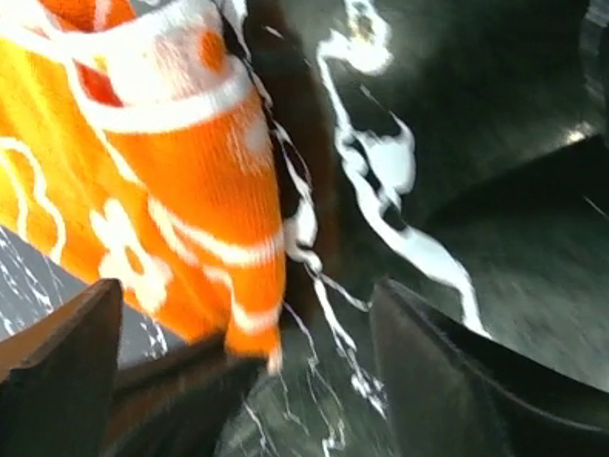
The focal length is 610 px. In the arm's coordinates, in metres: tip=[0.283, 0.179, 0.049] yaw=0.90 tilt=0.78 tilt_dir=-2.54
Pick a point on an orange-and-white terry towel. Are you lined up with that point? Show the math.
Orange-and-white terry towel: pixel (170, 169)
Where the gripper would land if lowered straight down: (339, 220)
Error right in the picture ≈ -0.035 m
Error up in the picture ≈ 0.017 m
Picture right, in the arm's axes = (cos(yaw), sin(yaw)) = (cos(0.90), sin(0.90)) = (0.622, 0.783)
Picture up, in the arm's axes = (-sin(yaw), cos(yaw)) = (-0.783, 0.622)
Move = error right × picture right + error up × picture up = -0.035 × (0.622, 0.783) + 0.017 × (-0.783, 0.622) = (-0.035, -0.017) m
Goal = tip + move = (0.283, 0.179) + (-0.035, -0.017) = (0.248, 0.162) m
Length of the move = √((-0.035)² + (-0.017)²) = 0.039 m
Lined up (within 0.02 m)? 0.039 ≥ 0.02, so no
